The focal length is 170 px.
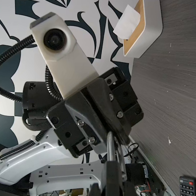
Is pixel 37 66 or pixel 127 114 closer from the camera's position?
pixel 127 114

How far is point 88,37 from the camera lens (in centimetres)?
71.2

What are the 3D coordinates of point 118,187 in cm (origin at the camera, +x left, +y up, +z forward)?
(-1.0, -4.2, 8.6)

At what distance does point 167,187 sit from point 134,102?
34.4 centimetres

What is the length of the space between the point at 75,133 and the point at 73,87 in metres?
0.052

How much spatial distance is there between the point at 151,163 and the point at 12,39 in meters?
0.639

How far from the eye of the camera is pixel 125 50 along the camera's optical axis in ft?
2.074

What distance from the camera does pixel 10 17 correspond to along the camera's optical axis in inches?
25.25

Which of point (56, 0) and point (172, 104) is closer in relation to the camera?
point (172, 104)

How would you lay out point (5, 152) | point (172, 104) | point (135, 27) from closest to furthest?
point (5, 152), point (172, 104), point (135, 27)

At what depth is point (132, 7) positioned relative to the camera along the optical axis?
2.340 ft

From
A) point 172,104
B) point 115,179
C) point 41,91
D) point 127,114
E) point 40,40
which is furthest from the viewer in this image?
point 172,104

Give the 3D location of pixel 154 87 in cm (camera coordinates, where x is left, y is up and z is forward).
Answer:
(-18.1, 3.1, 52.7)

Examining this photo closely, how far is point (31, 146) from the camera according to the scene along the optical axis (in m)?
0.364

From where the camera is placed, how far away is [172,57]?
17.35 inches

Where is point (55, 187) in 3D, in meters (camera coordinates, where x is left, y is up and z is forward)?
(0.106, -0.214, 0.450)

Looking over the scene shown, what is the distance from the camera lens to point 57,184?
0.447 m

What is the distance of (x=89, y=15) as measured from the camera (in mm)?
691

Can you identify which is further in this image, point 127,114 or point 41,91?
point 41,91

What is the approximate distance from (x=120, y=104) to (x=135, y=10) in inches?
16.79

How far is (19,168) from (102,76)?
0.288 m

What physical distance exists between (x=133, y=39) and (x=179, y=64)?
0.682 feet

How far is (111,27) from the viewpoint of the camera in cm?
71.9
